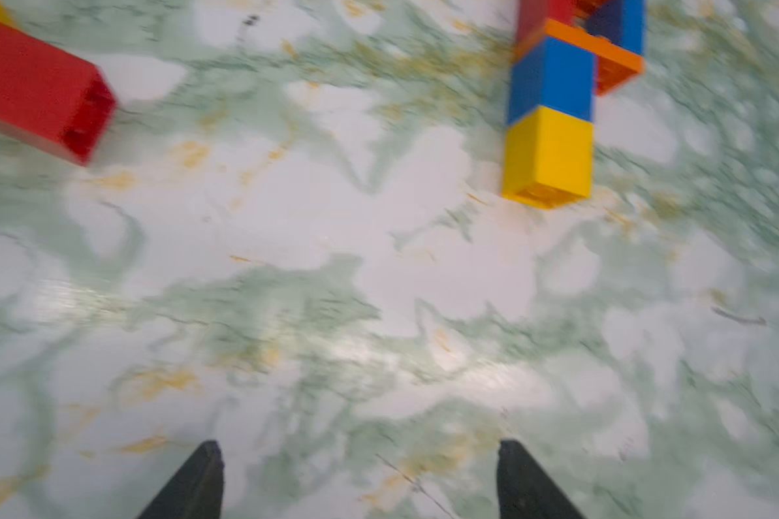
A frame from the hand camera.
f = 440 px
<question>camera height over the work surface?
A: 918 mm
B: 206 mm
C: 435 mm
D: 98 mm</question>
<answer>B</answer>
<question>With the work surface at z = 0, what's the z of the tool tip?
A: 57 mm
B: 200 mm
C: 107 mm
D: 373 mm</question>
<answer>C</answer>
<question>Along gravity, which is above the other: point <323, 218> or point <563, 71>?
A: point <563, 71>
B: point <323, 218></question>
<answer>A</answer>
